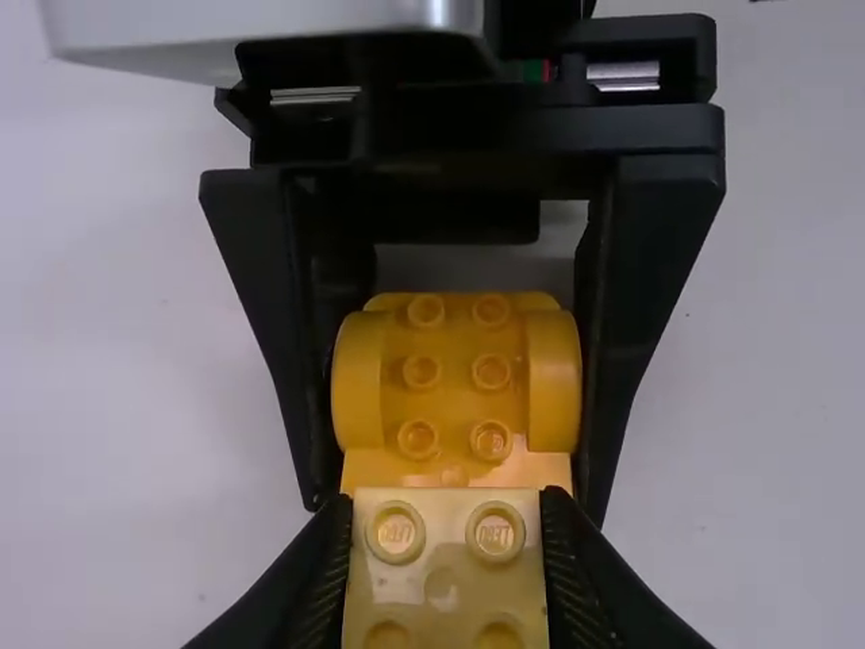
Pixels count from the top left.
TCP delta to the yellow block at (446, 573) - Left 0 centimetres; down 0 centimetres; back 1 centimetre
